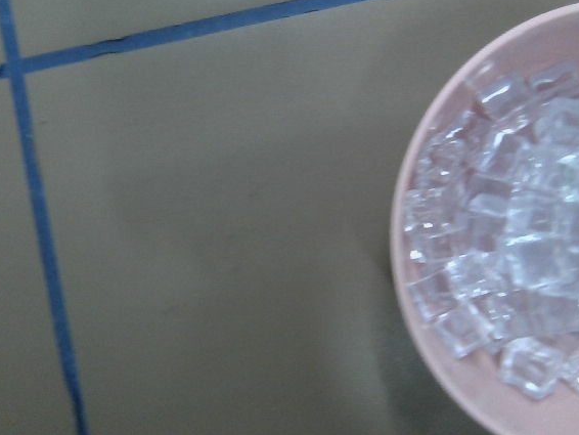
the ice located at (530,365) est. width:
3.0 cm.
